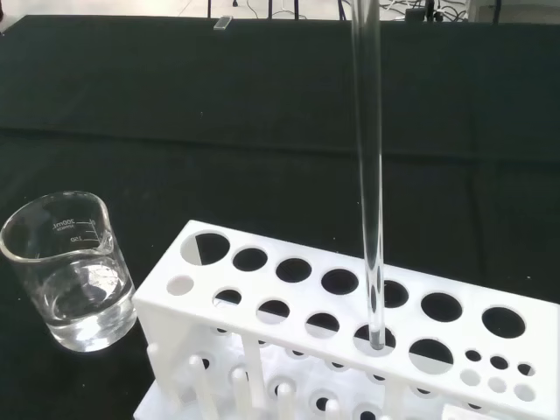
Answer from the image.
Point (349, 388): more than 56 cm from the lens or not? No.
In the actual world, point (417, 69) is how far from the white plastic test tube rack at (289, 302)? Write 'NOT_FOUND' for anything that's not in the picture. About 47.6 cm.
